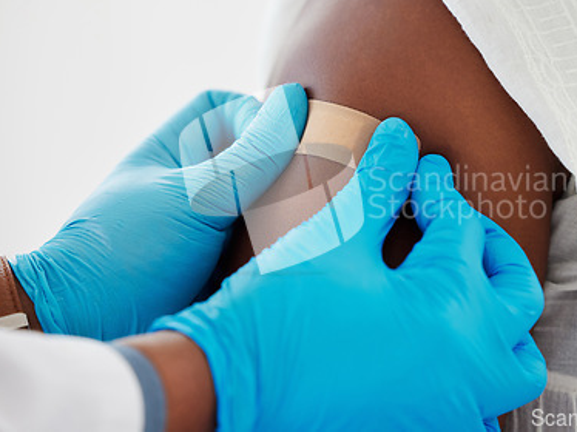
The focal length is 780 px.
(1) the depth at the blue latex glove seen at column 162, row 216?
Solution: About 37.7 cm from the camera.
